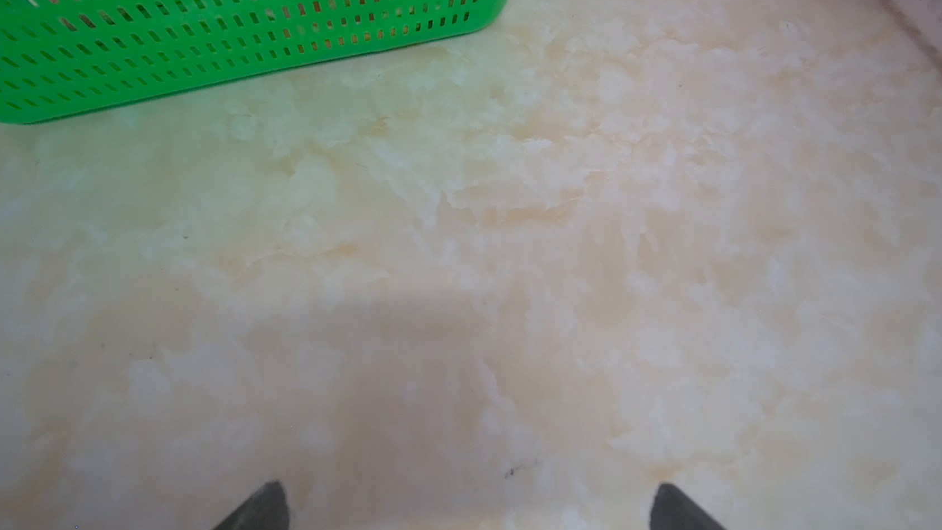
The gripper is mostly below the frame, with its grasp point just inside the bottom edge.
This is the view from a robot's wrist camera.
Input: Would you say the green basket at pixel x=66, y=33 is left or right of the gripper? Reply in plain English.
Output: The green basket at pixel x=66, y=33 lies to the gripper's left.
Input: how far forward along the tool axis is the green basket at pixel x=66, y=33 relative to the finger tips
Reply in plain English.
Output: Along the tool axis, the green basket at pixel x=66, y=33 sits beyond the tool tip by 12 centimeters.
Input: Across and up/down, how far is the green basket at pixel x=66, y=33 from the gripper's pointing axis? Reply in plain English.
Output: Aligning the claw with the green basket at pixel x=66, y=33 in the gripper's frame takes 16 centimeters left and 11 centimeters up.
